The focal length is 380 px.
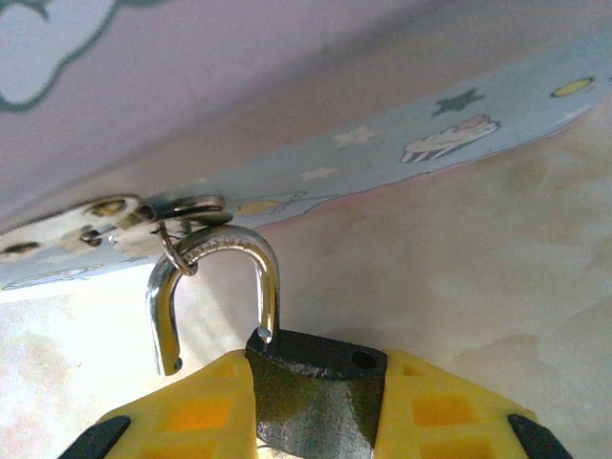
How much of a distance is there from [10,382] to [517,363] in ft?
0.572

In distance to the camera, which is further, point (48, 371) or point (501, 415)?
point (48, 371)

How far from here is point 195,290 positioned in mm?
116

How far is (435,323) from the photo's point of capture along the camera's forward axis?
3.62 inches

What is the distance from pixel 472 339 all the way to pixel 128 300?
105 mm

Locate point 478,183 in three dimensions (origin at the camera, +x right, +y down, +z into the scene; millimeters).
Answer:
(41, -12, 89)

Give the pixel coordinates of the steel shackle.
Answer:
[216, 247]

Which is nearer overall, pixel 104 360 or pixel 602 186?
pixel 602 186

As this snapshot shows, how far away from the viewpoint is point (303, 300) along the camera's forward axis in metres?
0.104

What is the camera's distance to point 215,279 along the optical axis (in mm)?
113

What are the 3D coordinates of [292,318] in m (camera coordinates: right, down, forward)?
(-0.004, 0.024, 0.105)

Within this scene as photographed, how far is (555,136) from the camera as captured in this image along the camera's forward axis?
0.084m

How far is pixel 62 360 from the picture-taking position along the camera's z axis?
13.4cm

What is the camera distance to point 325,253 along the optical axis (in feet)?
0.334

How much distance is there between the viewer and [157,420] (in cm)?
6.3

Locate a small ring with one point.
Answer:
[170,251]

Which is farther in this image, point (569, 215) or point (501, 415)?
point (569, 215)

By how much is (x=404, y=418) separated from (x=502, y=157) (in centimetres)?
6.2

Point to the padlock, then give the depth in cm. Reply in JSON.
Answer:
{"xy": [320, 383], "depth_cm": 7.7}

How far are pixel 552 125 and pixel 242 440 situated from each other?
0.084 meters
